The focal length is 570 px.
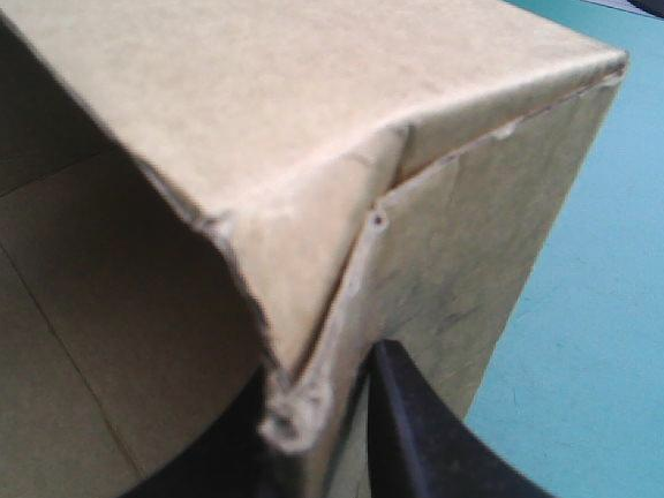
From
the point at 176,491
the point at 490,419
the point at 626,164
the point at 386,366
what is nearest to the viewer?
the point at 176,491

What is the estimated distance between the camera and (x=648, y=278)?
29.9 centimetres

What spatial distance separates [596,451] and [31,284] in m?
0.287

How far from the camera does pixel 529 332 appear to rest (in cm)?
28.1

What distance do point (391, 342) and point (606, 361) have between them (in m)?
0.195

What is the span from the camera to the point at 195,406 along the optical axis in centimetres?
26.6

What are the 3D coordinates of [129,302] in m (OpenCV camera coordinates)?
(-0.106, 0.028, 0.302)

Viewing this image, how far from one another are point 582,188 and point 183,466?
0.322m

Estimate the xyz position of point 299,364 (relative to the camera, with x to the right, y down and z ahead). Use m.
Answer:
(-0.005, 0.017, 0.083)

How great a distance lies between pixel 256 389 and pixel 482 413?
0.611 feet

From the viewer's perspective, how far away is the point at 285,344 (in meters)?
0.082

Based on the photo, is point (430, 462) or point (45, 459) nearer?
point (430, 462)

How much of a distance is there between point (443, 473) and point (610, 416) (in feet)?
0.705

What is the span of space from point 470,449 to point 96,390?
240 millimetres

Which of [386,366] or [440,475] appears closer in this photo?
[440,475]

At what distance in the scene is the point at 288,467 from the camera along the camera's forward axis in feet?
0.278

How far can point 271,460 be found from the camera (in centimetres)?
7.6

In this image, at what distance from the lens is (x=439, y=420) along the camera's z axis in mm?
88

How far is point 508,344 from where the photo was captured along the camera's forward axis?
27.8 centimetres

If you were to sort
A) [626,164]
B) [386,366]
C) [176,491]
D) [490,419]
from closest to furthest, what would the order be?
1. [176,491]
2. [386,366]
3. [490,419]
4. [626,164]

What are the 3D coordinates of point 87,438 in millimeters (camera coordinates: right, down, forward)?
(-111, 86, 263)

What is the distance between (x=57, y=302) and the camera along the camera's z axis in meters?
0.303
